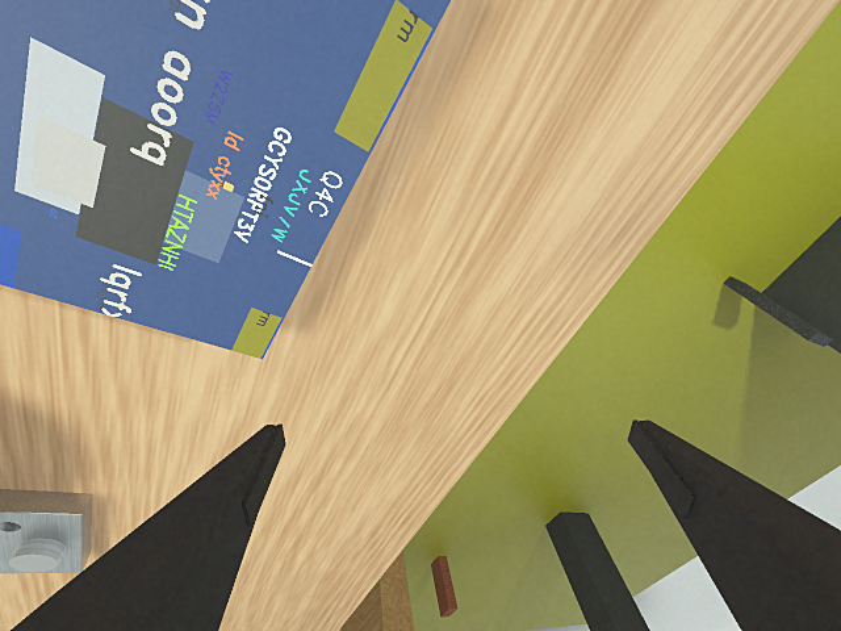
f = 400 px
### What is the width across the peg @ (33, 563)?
~25 mm

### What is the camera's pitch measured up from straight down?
~38°

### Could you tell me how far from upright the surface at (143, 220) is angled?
~90°

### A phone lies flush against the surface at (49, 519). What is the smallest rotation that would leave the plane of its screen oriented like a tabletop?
~1°

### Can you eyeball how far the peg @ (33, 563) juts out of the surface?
~10 mm

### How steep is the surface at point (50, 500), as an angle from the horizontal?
~90°

